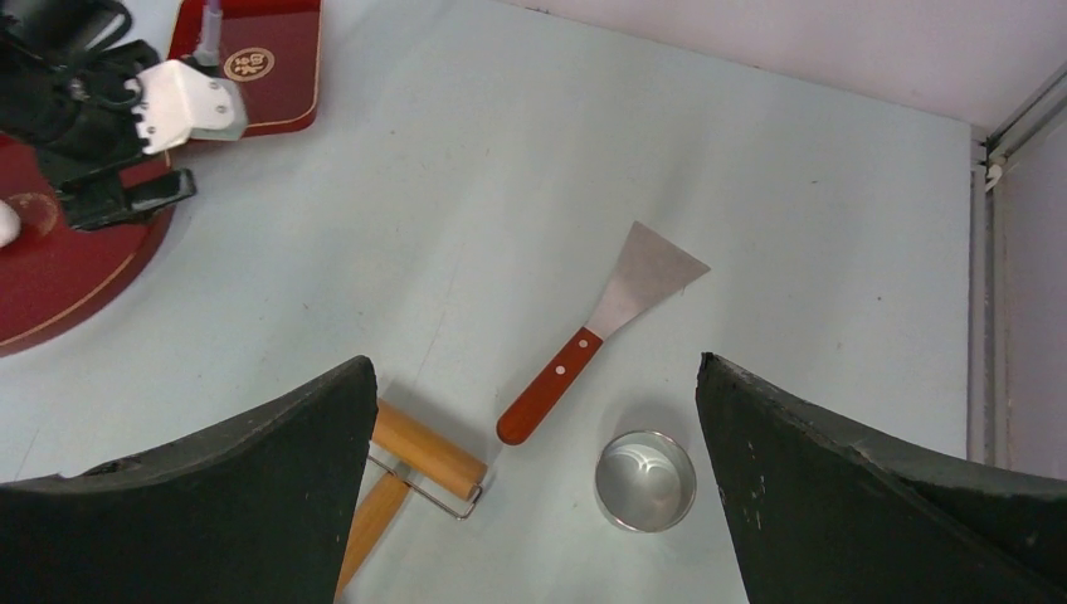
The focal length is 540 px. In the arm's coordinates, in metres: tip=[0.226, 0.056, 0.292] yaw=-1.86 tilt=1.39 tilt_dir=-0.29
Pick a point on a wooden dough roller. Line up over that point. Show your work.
Wooden dough roller: pixel (449, 466)
Where the gripper would land: (533, 514)
Error right in the image ≈ -0.059 m
Error up in the image ≈ 0.027 m
Image right, in the arm's axes = (cos(yaw), sin(yaw)) = (cos(-1.86), sin(-1.86)) = (-0.285, -0.958)
Image up, in the arm's axes = (-sin(yaw), cos(yaw)) = (0.958, -0.285)
Move = error right × image right + error up × image up = -0.059 × (-0.285, -0.958) + 0.027 × (0.958, -0.285) = (0.043, 0.049) m
Target = tip + move = (0.226, 0.056) + (0.043, 0.049) = (0.269, 0.105) m
Distance to move = √(0.043² + 0.049²) = 0.065 m
Lined up already (within 0.02 m)? 0.065 ≥ 0.02, so no
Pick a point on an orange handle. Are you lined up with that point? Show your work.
Orange handle: pixel (520, 420)
Where the gripper would land: (533, 514)
Error right in the image ≈ -0.011 m
Error up in the image ≈ 0.064 m
Image right, in the arm's axes = (cos(yaw), sin(yaw)) = (cos(-1.86), sin(-1.86)) = (-0.285, -0.958)
Image up, in the arm's axes = (-sin(yaw), cos(yaw)) = (0.958, -0.285)
Move = error right × image right + error up × image up = -0.011 × (-0.285, -0.958) + 0.064 × (0.958, -0.285) = (0.064, -0.008) m
Target = tip + move = (0.226, 0.056) + (0.064, -0.008) = (0.290, 0.048) m
Distance to move = √(0.064² + (-0.008)²) = 0.064 m
Lined up (within 0.02 m)? 0.064 ≥ 0.02, so no
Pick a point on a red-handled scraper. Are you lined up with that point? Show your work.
Red-handled scraper: pixel (657, 269)
Where the gripper would land: (533, 514)
Error right in the image ≈ 0.111 m
Error up in the image ≈ 0.208 m
Image right, in the arm's axes = (cos(yaw), sin(yaw)) = (cos(-1.86), sin(-1.86)) = (-0.285, -0.958)
Image up, in the arm's axes = (-sin(yaw), cos(yaw)) = (0.958, -0.285)
Move = error right × image right + error up × image up = 0.111 × (-0.285, -0.958) + 0.208 × (0.958, -0.285) = (0.168, -0.166) m
Target = tip + move = (0.226, 0.056) + (0.168, -0.166) = (0.394, -0.110) m
Distance to move = √(0.168² + (-0.166)²) = 0.236 m
Lined up (within 0.02 m)? 0.236 ≥ 0.02, so no
